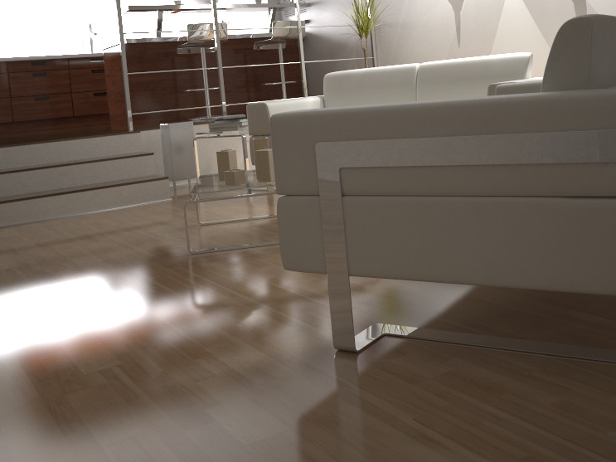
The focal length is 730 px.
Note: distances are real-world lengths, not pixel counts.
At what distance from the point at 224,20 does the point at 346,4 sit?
9.28 ft

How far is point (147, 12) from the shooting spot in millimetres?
6550

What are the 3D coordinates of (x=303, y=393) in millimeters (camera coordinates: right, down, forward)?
(-9, 333, 1591)

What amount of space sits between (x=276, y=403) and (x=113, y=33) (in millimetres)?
7988

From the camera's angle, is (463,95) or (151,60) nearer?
(463,95)

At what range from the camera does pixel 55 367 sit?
6.26ft

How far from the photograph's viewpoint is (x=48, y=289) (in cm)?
273

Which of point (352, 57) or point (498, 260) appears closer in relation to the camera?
point (498, 260)

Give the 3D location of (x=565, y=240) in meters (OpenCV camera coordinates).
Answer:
(0.51, 0.02, 1.42)

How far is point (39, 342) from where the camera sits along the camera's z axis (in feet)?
6.97

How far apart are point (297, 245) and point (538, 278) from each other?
0.59 meters

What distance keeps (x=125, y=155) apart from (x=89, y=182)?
1.01 feet

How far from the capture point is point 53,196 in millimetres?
4431

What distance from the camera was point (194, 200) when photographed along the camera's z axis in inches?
119

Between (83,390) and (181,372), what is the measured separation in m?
0.22

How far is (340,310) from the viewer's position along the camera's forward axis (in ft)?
5.80

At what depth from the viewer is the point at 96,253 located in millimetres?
3283

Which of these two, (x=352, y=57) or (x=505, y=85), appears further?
(x=352, y=57)

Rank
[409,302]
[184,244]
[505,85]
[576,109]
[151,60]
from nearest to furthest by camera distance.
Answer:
[576,109], [409,302], [505,85], [184,244], [151,60]

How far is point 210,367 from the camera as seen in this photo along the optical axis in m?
1.80

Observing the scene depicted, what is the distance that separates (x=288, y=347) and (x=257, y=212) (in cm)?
212

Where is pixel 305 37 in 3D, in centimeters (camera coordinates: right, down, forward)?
(-3, -200, 739)

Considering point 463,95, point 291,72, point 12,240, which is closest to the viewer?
point 12,240
